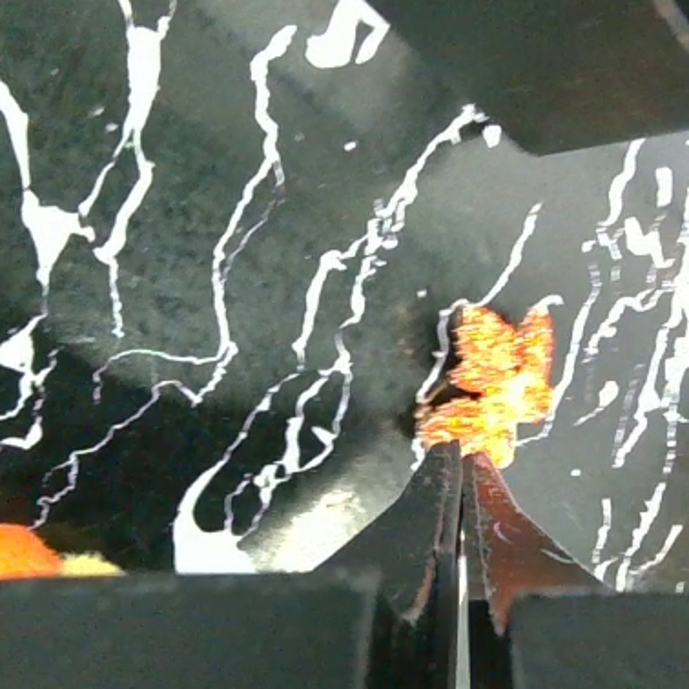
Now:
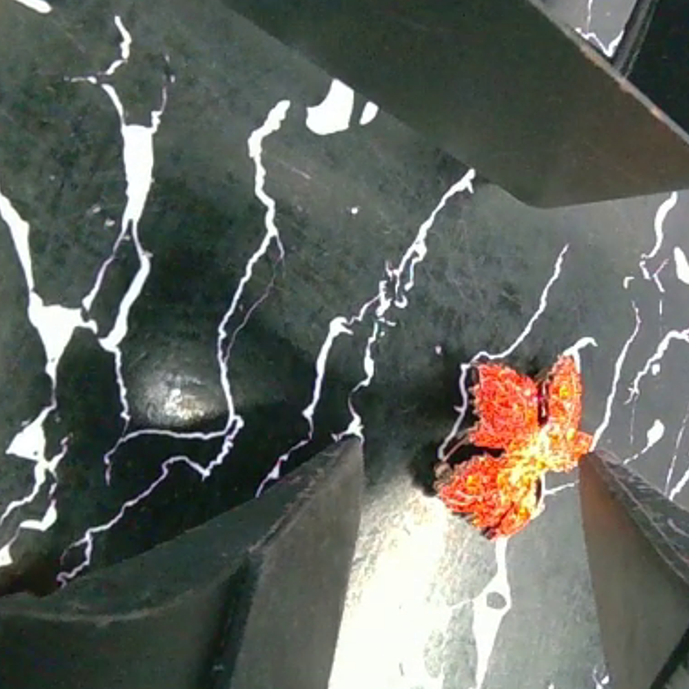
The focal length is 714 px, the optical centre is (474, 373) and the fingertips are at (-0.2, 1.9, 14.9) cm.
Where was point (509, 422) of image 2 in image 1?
[488, 367]
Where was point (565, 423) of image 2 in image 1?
[537, 374]
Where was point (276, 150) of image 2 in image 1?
[280, 75]
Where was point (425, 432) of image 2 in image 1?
[406, 375]
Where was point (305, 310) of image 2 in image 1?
[300, 241]
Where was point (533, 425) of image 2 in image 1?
[508, 373]
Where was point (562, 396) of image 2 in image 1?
[535, 347]
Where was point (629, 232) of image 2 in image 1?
[589, 198]
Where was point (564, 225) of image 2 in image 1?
[535, 184]
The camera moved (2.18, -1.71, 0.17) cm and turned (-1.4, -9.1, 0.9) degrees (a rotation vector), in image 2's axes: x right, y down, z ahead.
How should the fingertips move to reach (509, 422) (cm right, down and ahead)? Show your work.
In image 1: (488, 367)
Lens distortion: small
Without the rotation = (488, 367) rotated by (1.4, 9.1, -0.9) degrees = (603, 348)
Shift in x = 603 - 509 = 94 px
Pixels from centre = 603 - 474 = 129 px
Depth = (focal length · move right - pixels from centre · move ahead) / shift = (714 · 2.18 - 129 · 0.17) / 94 = (1556.52 - 21.93) / 94 = 1534.59 / 94 = 16.3 cm
Right of the camera = (x - centre x) · depth / focal length = (509 - 474) · 16.3 / 714 = 0.8 cm
Down from the camera = (y - centre y) · depth / focal length = (422 - 373) · 16.3 / 714 = 1.1 cm
Offset = (right, down, depth) - fingertips = (0.8, 1.1, 16.3) - (-0.2, 1.9, 14.9) = (1.0, -0.8, 1.4) cm
Would the fingertips close on that exact spot? no
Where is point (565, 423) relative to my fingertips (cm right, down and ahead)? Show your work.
In image 1: (537, 374)
Lens distortion: small
Without the rotation = (537, 374) rotated by (1.4, 9.1, -0.9) degrees = (654, 354)
Shift in x = 654 - 565 = 89 px
Pixels from centre = 654 - 474 = 180 px
Depth = (focal length · move right - pixels from centre · move ahead) / shift = (714 · 2.18 - 180 · 0.17) / 89 = (1556.52 - 30.6) / 89 = 1525.92 / 89 = 17.1 cm
Right of the camera = (x - centre x) · depth / focal length = (565 - 474) · 17.1 / 714 = 2.2 cm
Down from the camera = (y - centre y) · depth / focal length = (423 - 373) · 17.1 / 714 = 1.2 cm
Offset = (right, down, depth) - fingertips = (2.2, 1.2, 17.1) - (-0.2, 1.9, 14.9) = (2.4, -0.7, 2.2) cm
Would the fingertips close on that exact spot? no
